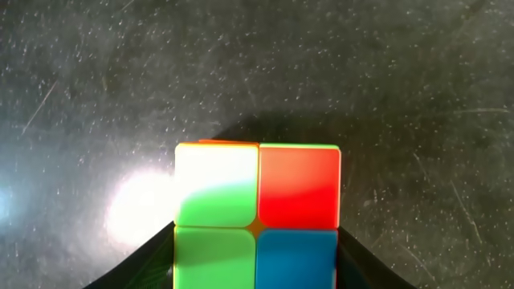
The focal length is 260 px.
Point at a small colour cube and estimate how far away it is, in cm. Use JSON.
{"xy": [214, 251], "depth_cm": 8.2}
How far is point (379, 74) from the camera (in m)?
0.126
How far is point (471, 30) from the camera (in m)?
0.123
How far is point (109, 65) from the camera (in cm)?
12.9
